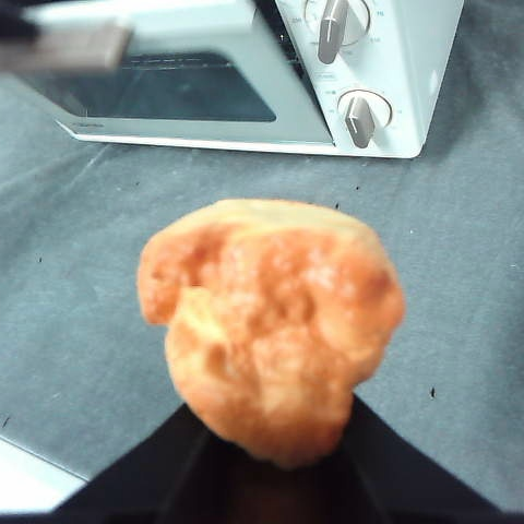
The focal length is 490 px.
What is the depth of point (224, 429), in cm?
8.0
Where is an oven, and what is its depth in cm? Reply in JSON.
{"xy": [393, 67], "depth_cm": 29.1}
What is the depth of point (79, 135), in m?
0.52
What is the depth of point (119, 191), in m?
0.50
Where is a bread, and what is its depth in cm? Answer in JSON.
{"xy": [269, 321], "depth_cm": 7.9}
